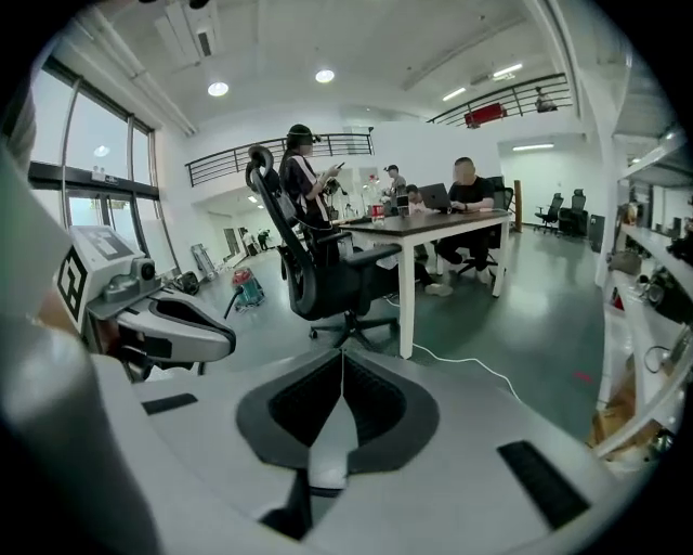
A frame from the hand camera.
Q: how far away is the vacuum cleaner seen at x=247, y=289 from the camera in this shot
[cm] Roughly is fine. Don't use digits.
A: one hundred ninety-two centimetres
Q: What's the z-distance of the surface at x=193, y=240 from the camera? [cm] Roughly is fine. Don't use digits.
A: three hundred seventy centimetres
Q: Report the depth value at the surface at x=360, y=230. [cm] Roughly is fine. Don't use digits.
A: one hundred one centimetres
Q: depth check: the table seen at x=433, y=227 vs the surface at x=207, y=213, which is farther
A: the surface at x=207, y=213
